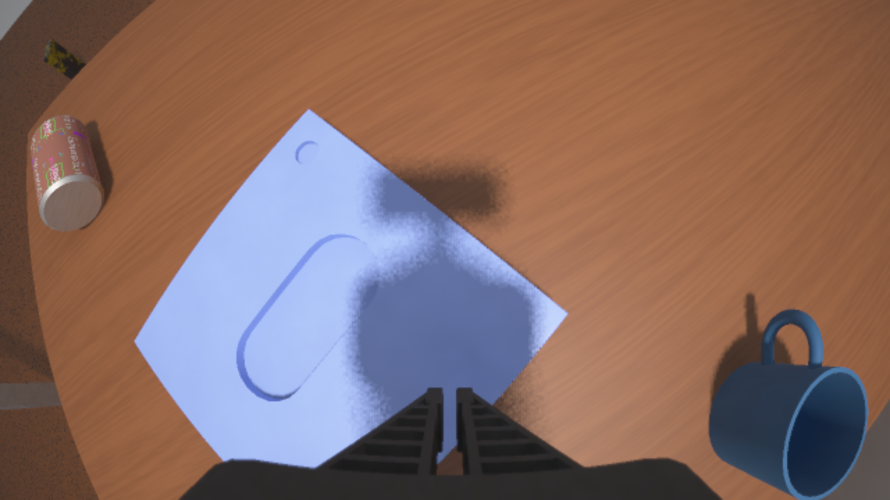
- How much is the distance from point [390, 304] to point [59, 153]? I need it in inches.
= 14
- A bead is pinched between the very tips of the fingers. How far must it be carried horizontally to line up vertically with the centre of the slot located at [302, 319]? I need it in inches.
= 4
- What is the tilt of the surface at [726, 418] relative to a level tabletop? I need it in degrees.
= 90
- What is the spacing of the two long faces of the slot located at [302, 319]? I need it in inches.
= 2
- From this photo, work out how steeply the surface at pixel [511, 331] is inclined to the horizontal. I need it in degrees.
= 0
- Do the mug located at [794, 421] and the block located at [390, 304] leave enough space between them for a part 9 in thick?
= Nope
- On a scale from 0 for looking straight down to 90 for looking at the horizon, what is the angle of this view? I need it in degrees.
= 12
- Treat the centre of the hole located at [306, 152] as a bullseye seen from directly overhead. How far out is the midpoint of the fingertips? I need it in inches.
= 7
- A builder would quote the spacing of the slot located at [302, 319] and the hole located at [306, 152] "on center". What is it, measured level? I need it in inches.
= 4
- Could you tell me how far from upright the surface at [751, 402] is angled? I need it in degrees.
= 0
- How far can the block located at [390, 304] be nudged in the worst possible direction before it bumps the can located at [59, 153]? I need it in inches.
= 7
